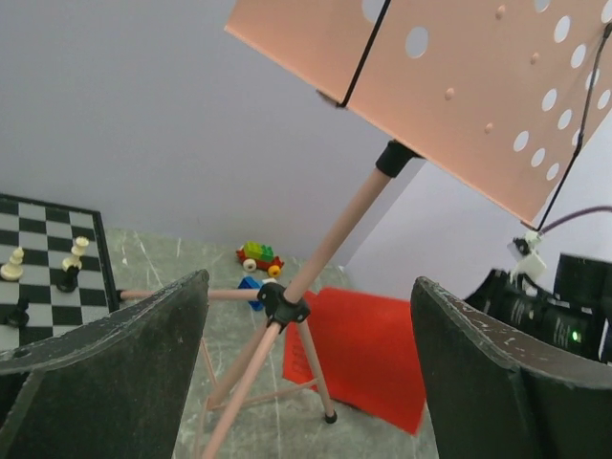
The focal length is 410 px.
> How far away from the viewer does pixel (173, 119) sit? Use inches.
28.2
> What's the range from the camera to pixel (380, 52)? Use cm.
25.8
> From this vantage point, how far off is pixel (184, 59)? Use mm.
664
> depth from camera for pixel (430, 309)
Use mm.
119
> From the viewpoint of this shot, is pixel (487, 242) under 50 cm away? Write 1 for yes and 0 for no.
0
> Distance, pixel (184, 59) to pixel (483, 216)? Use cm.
69.6
